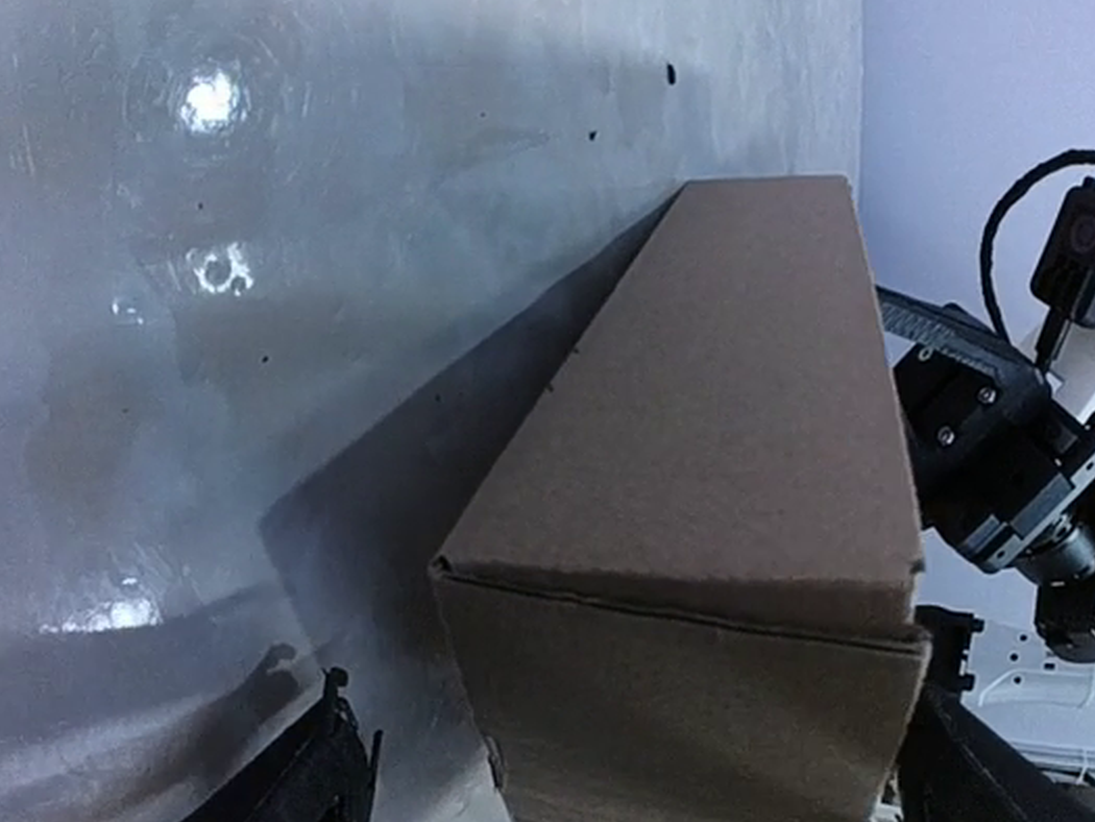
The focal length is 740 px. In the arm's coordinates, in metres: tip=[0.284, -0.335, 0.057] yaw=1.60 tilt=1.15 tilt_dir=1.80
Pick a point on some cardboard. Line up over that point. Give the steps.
Cardboard: at (680, 566)
Going straight down, the gripper lands at: (628, 733)
Offset right in the picture ≈ -0.008 m (as if seen from straight overhead; perspective puts the point's pixel right of the landing spot)
Offset up in the picture ≈ 0.035 m
Picture right, in the arm's axes = (cos(yaw), sin(yaw)) = (cos(1.60), sin(1.60)) = (-0.029, 1.000)
Picture up, in the arm's axes = (-sin(yaw), cos(yaw)) = (-1.000, -0.029)
Move = offset right · picture right + offset up · picture up = -0.008 · (-0.029, 1.000) + 0.035 · (-1.000, -0.029) = (-0.035, -0.009) m
Target = tip + move = (0.284, -0.335) + (-0.035, -0.009) = (0.249, -0.344) m
Length of the move = √((-0.035)² + (-0.009)²) = 0.036 m
Lined up to begin with (within 0.02 m)? 0.036 ≥ 0.02, so no
